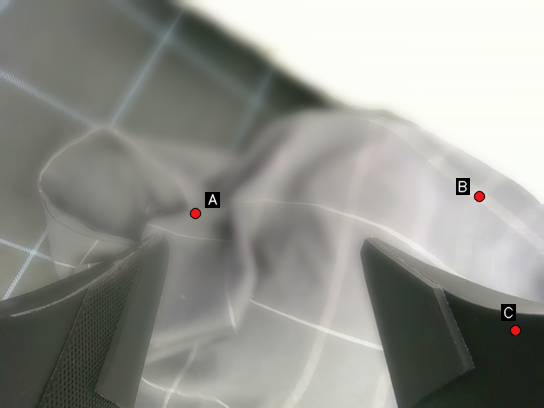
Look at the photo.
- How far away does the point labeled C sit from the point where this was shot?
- approximately 5.7 centimetres
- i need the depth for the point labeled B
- approximately 38.8 centimetres
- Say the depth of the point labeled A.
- approximately 26.5 centimetres
